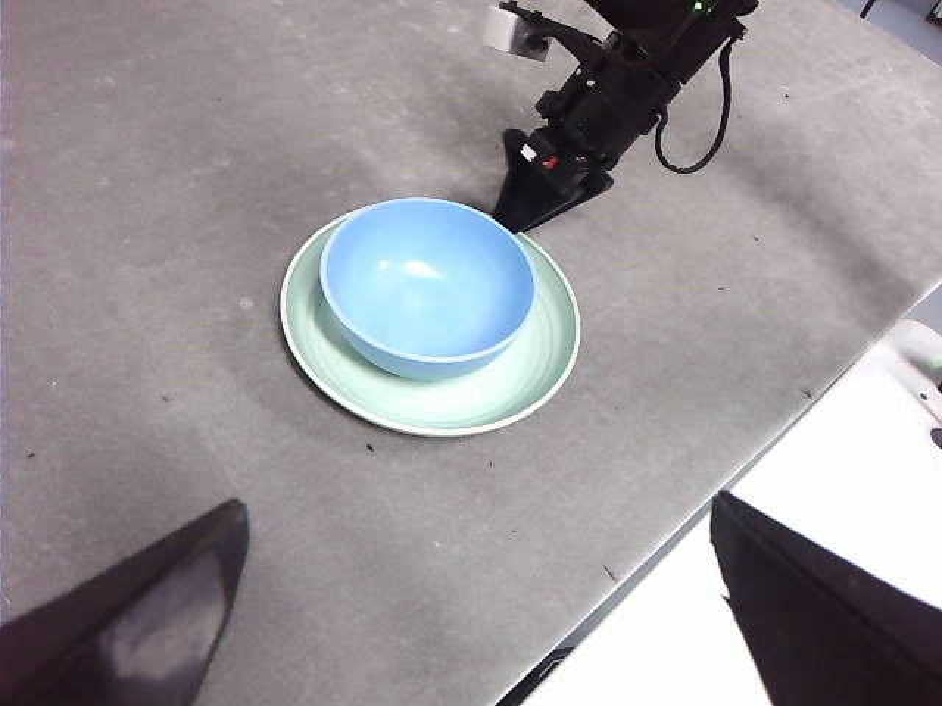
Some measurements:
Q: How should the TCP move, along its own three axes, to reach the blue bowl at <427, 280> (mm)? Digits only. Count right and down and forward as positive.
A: (-40, 47, 360)
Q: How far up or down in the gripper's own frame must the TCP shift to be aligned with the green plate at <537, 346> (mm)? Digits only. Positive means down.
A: 86
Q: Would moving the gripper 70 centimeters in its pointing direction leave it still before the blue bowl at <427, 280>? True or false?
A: False.
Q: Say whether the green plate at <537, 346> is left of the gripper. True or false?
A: False.
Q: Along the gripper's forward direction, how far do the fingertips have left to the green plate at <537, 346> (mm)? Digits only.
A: 329
